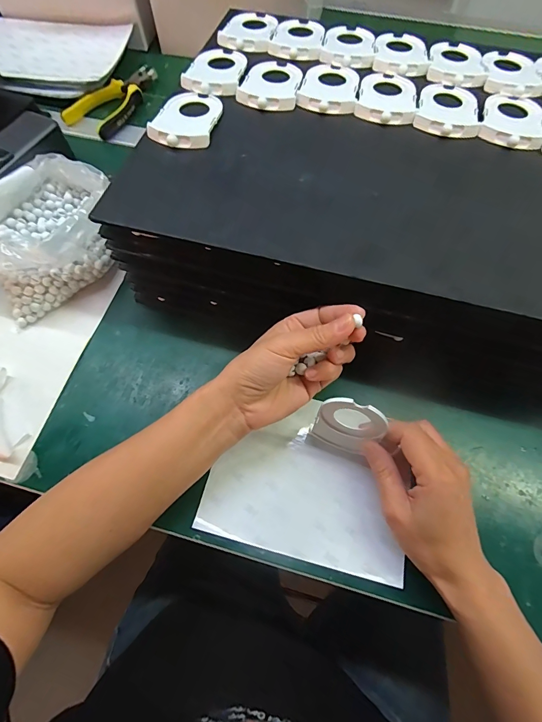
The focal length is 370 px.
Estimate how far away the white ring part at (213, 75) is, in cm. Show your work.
Opposite edges: (181, 74), (243, 74)
Actual size ≈ 6.5 cm
Size in pixels = 243 − 181 = 62 px
Depth = focal length × actual size ÷ size in pixels = 370 × 6.5 ÷ 62 = 38.8 cm
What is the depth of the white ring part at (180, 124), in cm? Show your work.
Opposite edges: (148, 122), (217, 122)
Actual size ≈ 6.6 cm
Size in pixels = 217 − 148 = 69 px
Depth = focal length × actual size ÷ size in pixels = 370 × 6.6 ÷ 69 = 35.4 cm
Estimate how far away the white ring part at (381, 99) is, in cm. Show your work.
Opposite edges: (355, 102), (416, 102)
Actual size ≈ 6.0 cm
Size in pixels = 416 − 355 = 61 px
Depth = focal length × actual size ÷ size in pixels = 370 × 6.0 ÷ 61 = 36.4 cm
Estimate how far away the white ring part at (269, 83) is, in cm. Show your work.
Opposite edges: (238, 86), (299, 86)
Actual size ≈ 6.2 cm
Size in pixels = 299 − 238 = 61 px
Depth = focal length × actual size ÷ size in pixels = 370 × 6.2 ÷ 61 = 37.6 cm
